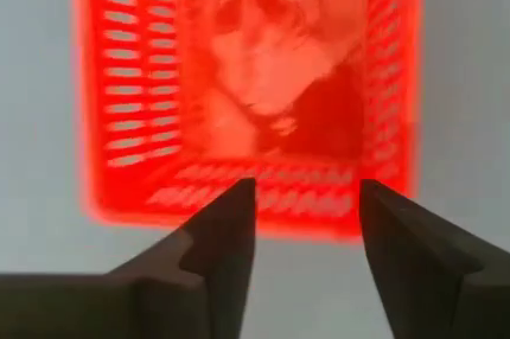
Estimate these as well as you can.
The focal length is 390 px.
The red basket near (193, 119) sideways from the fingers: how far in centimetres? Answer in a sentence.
Compared with the fingertips, the red basket near (193, 119) sits off to the side by 5.0 centimetres left.
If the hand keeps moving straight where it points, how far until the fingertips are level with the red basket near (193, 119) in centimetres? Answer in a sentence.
Measured along the approach axis, the fingertips are short of the red basket near (193, 119) by 7.5 centimetres.
